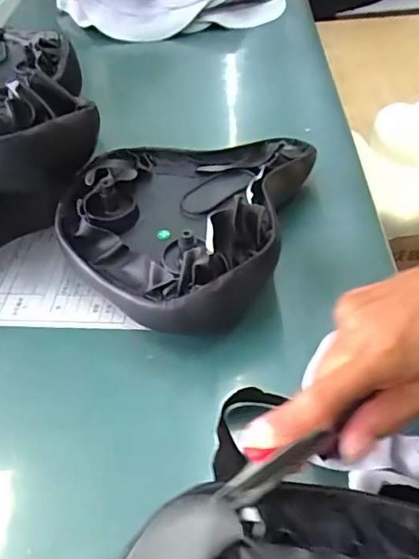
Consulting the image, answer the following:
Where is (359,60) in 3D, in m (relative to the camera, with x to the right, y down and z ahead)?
(0.339, -0.496, 1.174)

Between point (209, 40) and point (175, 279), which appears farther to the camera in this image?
point (209, 40)

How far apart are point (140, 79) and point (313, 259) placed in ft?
1.732

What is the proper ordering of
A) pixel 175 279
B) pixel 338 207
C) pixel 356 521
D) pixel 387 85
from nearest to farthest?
pixel 356 521, pixel 175 279, pixel 338 207, pixel 387 85

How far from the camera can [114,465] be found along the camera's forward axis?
1.086ft

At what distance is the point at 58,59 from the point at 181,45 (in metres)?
0.245

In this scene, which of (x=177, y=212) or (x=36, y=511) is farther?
(x=177, y=212)

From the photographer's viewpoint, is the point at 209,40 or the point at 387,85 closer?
the point at 209,40

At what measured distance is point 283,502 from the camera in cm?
26.1

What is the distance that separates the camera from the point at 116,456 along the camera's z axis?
335 mm

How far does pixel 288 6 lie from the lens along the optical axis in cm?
92.0

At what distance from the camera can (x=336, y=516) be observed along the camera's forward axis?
25.5cm

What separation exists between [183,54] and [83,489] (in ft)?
2.232

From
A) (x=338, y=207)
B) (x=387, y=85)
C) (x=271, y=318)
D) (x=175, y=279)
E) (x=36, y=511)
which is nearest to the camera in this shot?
(x=36, y=511)

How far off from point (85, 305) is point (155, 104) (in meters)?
0.548

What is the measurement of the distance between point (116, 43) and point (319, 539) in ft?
2.455

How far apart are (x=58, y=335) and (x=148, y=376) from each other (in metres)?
0.080

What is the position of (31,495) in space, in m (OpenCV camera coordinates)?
(-0.109, 0.132, 0.314)

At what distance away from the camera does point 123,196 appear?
0.424 metres

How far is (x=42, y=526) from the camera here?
0.986 feet

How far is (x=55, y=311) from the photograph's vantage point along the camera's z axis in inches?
16.33

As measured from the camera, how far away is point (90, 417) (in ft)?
1.156

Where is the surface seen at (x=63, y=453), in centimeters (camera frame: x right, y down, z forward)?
(-9.5, 11.3, 33.5)
